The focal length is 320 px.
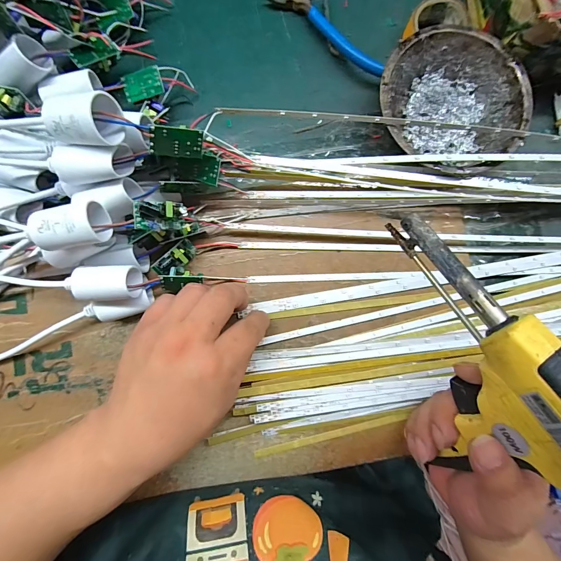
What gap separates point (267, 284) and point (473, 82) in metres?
0.268

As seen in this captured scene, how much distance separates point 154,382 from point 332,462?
17.8 centimetres

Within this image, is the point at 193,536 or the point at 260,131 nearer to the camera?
the point at 193,536

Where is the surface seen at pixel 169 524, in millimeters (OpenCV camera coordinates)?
(-84, 183, 239)

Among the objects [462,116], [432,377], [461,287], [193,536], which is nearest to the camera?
[461,287]

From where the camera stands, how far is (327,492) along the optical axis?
0.267 metres

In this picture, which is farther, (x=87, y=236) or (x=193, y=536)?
(x=193, y=536)

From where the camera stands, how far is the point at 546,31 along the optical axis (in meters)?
0.248

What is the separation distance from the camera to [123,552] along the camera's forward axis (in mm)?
238

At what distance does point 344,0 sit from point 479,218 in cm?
24.7

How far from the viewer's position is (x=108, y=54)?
10.66 inches

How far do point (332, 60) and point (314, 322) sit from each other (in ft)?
0.829

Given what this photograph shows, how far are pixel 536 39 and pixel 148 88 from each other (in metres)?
0.320

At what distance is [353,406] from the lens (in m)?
0.273

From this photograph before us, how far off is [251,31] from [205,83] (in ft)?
0.225

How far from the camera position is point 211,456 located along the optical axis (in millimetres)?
278

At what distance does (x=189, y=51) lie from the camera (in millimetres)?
304

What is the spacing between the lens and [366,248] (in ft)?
0.960

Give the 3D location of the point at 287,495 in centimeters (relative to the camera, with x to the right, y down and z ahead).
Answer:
(0.6, 17.2, 25.4)

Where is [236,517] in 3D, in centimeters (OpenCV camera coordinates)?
(-3.3, 18.0, 24.1)

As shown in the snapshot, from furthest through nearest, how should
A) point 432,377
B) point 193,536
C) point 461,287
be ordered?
point 432,377, point 193,536, point 461,287

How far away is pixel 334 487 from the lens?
0.274 meters

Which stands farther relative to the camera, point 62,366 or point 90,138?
point 62,366
